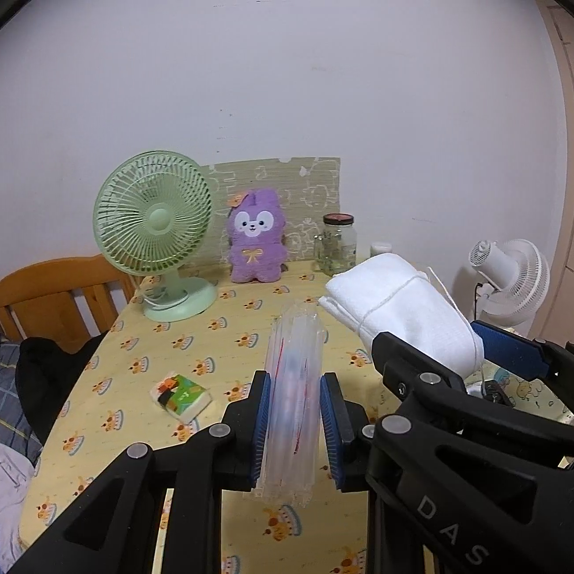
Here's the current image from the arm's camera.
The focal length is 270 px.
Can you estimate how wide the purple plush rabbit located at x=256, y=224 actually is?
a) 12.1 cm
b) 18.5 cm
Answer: a
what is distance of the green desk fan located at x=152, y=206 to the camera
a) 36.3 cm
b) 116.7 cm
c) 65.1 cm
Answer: a
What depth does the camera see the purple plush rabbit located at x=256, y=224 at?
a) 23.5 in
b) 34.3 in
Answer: a
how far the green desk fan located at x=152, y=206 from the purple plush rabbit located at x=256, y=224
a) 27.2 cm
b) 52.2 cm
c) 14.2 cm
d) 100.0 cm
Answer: a
